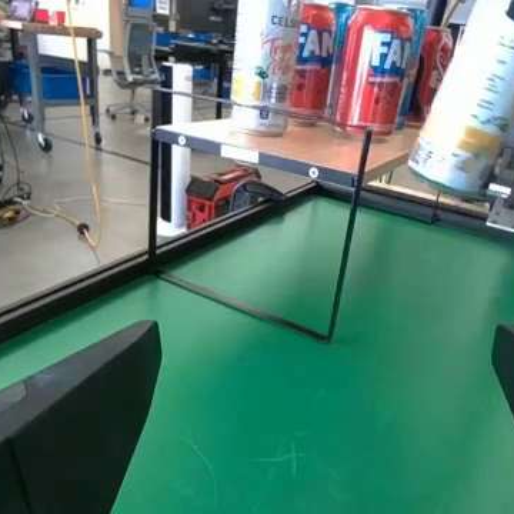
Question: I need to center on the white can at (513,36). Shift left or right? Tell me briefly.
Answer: I'm going with right.

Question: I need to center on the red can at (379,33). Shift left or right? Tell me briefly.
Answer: I'm going with right.

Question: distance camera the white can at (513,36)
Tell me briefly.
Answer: The depth is 286 mm.

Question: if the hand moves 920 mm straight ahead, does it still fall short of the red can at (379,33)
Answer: no

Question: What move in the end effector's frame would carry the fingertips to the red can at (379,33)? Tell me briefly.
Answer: Go 74 mm right, 109 mm up and 376 mm forward.

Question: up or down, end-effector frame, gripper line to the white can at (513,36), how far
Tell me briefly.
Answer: A correction of 90 mm up.

